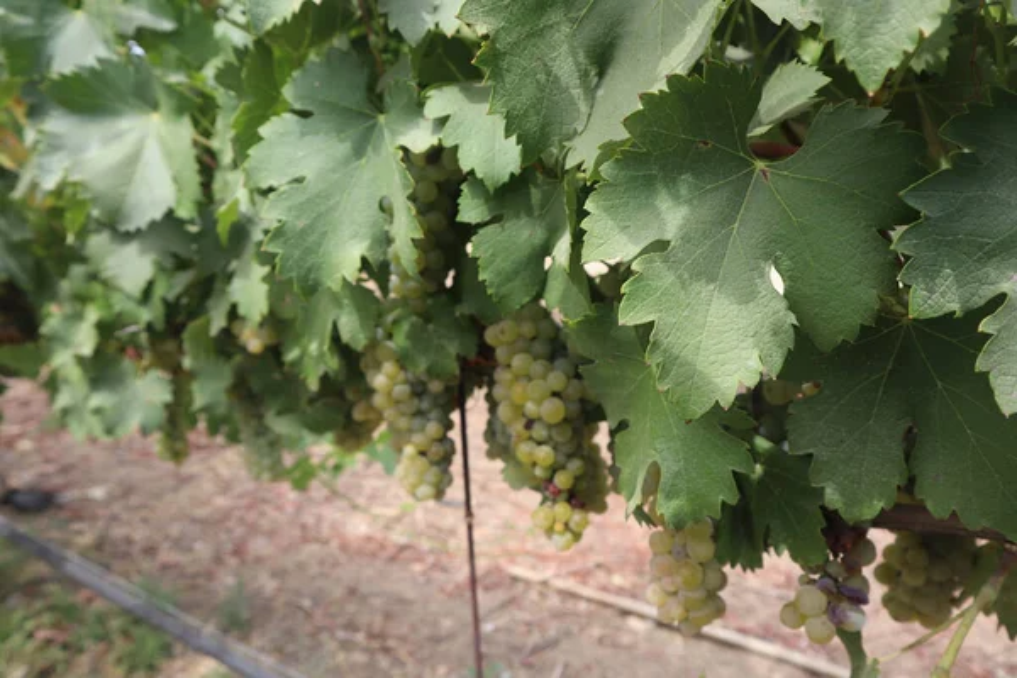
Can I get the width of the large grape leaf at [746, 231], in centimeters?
Somewhere near 14.4 centimeters.
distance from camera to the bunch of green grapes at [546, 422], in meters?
I'd say 0.817 meters.
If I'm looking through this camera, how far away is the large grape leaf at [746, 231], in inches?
Somewhere near 24.7 inches.
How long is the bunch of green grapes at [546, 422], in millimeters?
146 millimeters end to end.
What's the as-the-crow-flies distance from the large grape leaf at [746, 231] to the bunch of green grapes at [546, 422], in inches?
About 9.2 inches.
